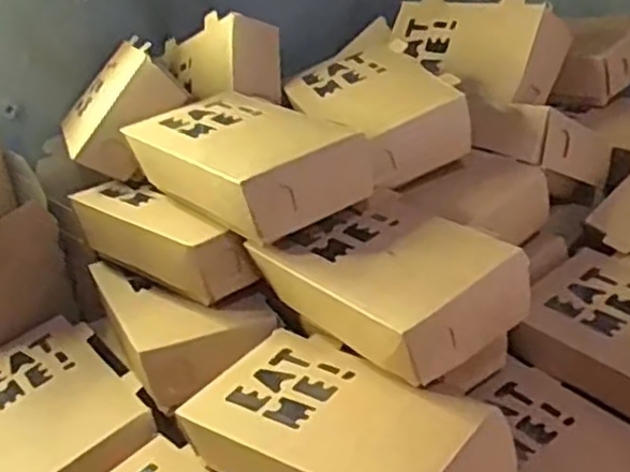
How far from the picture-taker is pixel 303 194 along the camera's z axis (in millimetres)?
431

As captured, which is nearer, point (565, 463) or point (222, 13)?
point (565, 463)

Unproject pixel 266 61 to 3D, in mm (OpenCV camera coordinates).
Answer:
(-38, -136, 586)

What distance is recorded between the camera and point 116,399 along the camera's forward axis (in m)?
0.480

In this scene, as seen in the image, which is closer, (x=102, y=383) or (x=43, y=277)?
(x=102, y=383)

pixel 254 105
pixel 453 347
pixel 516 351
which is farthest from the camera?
pixel 254 105

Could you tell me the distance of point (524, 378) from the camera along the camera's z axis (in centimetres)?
47.4

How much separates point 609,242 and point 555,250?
1.48 inches

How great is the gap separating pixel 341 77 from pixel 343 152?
143 mm

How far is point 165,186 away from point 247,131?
0.247ft

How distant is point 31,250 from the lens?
1.905 feet

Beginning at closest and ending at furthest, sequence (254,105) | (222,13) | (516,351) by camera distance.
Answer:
(516,351)
(254,105)
(222,13)

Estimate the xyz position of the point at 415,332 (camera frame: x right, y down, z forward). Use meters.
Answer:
(0.050, 0.047, 0.369)

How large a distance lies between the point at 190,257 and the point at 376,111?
15.5cm

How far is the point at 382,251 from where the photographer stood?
1.410 ft

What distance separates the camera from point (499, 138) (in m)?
0.532

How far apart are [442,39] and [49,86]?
35.5cm

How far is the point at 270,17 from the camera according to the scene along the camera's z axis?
0.868 m

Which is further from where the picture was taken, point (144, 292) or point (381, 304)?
point (144, 292)

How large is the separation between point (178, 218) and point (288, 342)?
0.110 metres

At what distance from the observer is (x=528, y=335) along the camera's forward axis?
0.452 m

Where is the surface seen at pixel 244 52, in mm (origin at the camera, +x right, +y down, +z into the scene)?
(-54, -141, 574)

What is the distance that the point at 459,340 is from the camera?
386mm
